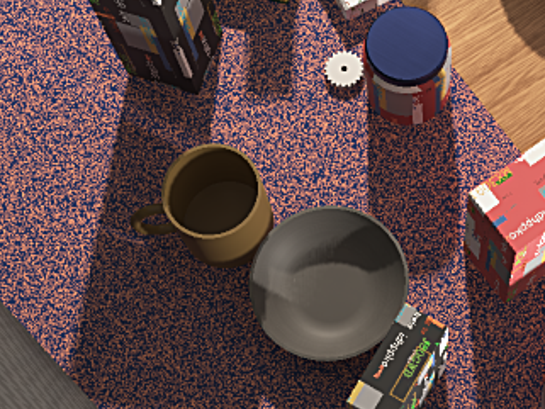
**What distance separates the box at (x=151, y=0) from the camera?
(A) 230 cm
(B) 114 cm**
(B)

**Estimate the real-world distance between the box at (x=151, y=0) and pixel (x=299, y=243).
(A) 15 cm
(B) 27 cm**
(B)

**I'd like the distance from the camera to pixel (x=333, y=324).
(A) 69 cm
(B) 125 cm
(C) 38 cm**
(B)

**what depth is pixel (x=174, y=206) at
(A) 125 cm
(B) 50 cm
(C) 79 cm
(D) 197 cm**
(A)

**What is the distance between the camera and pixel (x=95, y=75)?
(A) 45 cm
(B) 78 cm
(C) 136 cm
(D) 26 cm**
(C)

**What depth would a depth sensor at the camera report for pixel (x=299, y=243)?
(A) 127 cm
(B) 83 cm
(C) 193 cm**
(A)

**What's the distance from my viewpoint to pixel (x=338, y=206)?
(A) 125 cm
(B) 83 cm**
(A)

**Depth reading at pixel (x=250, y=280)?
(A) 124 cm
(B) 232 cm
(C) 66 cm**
(A)

